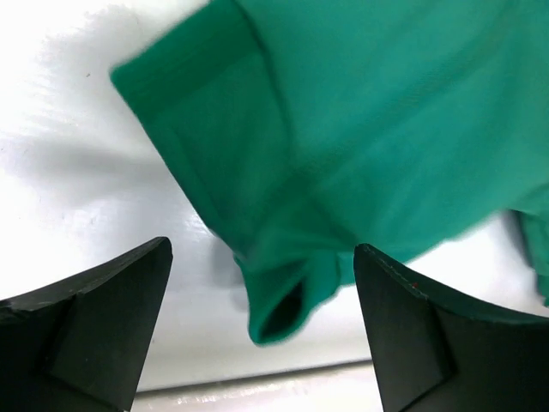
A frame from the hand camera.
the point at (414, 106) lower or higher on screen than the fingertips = higher
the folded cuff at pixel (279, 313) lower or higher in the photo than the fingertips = lower
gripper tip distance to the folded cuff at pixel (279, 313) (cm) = 8.3
